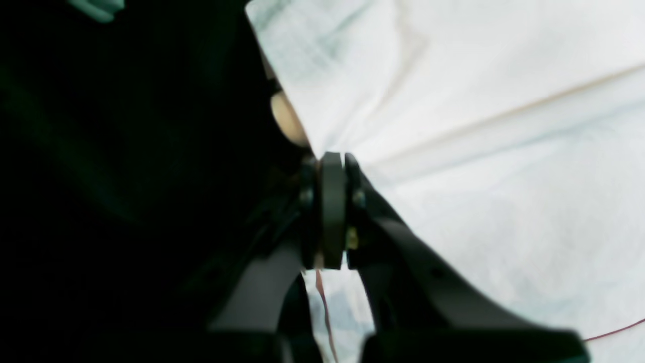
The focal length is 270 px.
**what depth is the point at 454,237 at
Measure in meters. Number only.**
0.156

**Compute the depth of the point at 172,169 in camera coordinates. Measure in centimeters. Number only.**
16.9

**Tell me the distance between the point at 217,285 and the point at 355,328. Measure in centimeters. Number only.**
13.8

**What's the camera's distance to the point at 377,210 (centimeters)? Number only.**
8.6

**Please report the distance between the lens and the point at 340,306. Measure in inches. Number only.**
6.8

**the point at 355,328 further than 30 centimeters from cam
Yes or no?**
no

